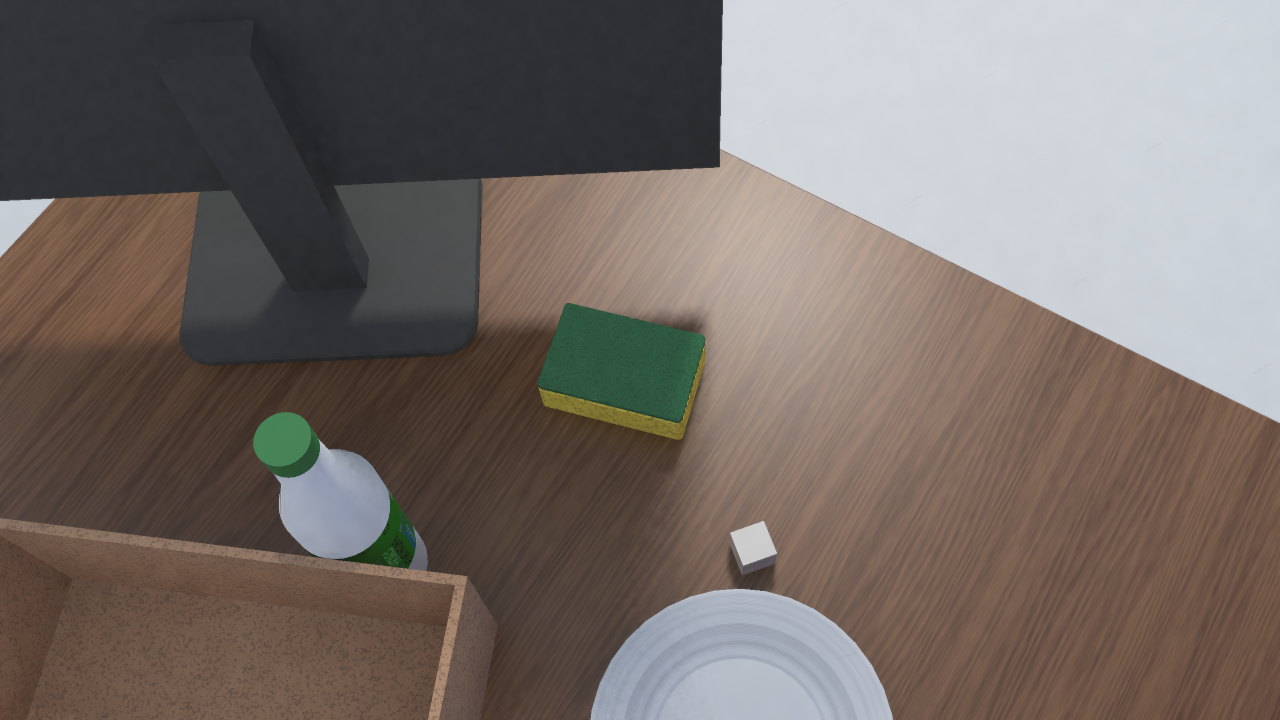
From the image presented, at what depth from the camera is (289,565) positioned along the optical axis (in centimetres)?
74.8

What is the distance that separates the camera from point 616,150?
84.1 centimetres

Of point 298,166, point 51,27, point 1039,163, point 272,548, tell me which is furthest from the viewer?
point 1039,163

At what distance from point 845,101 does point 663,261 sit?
0.922 metres

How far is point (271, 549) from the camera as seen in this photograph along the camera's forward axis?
0.876 metres

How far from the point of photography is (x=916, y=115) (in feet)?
5.824

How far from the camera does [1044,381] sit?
2.961ft

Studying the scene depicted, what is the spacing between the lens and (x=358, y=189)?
3.231 ft

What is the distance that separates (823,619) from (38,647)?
51.1 cm

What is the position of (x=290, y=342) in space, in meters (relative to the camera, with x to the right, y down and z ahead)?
(-0.254, -0.013, 0.932)

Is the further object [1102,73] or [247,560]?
[1102,73]

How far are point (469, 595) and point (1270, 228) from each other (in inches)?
52.95

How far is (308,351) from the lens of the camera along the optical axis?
928mm

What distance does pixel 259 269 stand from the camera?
0.959m

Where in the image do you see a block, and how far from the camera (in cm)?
[753, 548], 83.7 cm

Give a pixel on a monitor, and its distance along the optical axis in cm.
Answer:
(345, 123), 80.6 cm

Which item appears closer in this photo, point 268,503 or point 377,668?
point 377,668

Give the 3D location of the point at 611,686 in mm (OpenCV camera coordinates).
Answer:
(-18, 205, 805)

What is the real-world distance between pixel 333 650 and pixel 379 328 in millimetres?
233
